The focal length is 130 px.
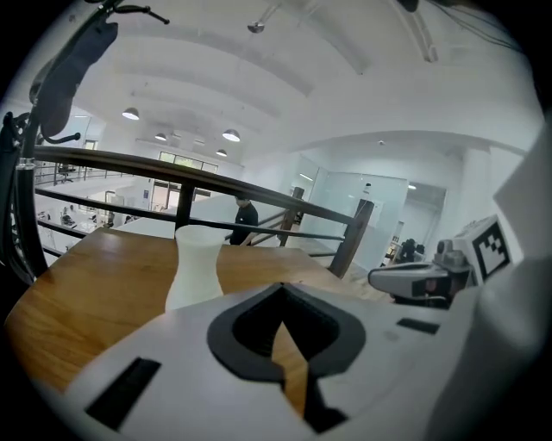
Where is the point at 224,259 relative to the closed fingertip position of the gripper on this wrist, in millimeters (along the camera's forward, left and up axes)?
(339, 201, -95)

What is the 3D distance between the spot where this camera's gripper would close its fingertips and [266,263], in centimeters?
43.2

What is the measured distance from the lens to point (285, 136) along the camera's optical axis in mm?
3011

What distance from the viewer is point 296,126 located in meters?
2.663

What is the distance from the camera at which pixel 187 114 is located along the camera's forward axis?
3388 mm

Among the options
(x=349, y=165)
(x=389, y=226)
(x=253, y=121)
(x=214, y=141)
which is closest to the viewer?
(x=389, y=226)

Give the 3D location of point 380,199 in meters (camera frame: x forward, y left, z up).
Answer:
(2.719, -2.565, 0.499)

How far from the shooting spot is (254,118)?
358.4cm

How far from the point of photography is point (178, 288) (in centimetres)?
14.2

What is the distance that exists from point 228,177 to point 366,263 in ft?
11.825

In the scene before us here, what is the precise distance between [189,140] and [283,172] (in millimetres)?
4734

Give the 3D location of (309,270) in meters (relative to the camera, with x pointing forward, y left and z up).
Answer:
(0.561, -0.145, -0.230)

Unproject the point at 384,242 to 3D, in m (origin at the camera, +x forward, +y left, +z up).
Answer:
(2.563, -2.537, -0.548)

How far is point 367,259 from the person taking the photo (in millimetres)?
2823

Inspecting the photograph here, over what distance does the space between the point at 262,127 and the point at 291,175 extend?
235.3 centimetres

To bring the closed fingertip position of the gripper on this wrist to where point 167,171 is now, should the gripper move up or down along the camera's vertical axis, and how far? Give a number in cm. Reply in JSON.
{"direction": "up", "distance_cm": 25.1}

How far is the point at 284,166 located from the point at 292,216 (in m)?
1.464

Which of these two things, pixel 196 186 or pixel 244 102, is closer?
pixel 196 186

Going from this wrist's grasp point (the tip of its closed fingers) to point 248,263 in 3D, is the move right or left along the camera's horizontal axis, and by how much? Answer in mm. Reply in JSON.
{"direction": "left", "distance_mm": 117}

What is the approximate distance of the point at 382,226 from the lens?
2636 millimetres

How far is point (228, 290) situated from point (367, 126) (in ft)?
7.259

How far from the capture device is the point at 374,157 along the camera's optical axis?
275.2cm

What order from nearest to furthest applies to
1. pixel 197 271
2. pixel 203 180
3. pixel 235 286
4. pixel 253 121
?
pixel 197 271 → pixel 235 286 → pixel 203 180 → pixel 253 121

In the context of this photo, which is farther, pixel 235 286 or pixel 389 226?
pixel 389 226

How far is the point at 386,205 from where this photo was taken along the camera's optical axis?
101.90 inches

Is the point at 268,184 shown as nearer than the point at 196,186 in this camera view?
No

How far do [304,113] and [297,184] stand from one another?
1950 mm
